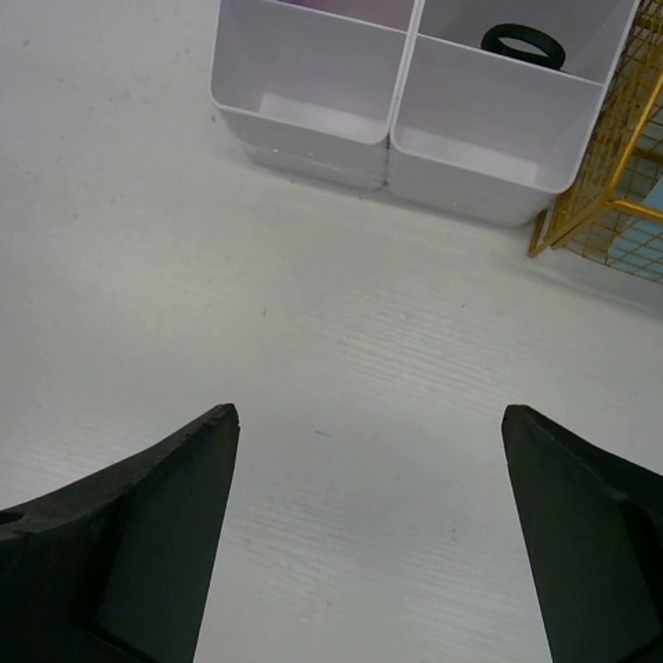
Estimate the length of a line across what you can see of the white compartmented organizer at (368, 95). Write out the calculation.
Actual size ≈ 18.4 cm
Edges: (223, 113), (597, 113)
Size in the image = 597 - 223 = 374 px
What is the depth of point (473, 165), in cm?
34.0
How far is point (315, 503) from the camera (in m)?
0.322
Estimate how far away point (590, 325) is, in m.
0.332
